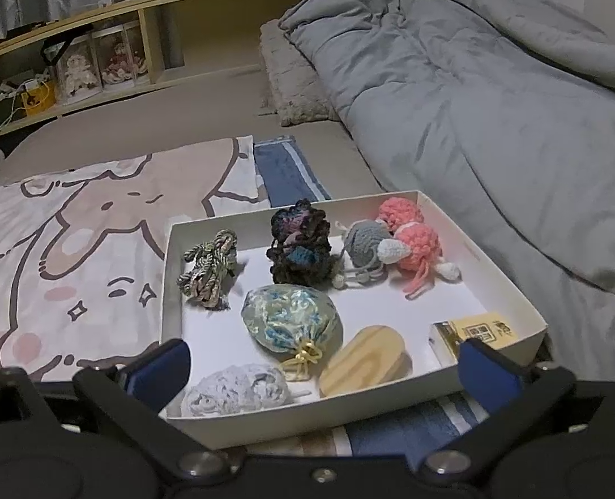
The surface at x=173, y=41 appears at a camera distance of 1.332 metres.
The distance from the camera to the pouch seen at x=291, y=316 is 0.359 metres.
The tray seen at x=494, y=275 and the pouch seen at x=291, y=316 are 0.203 metres apart.
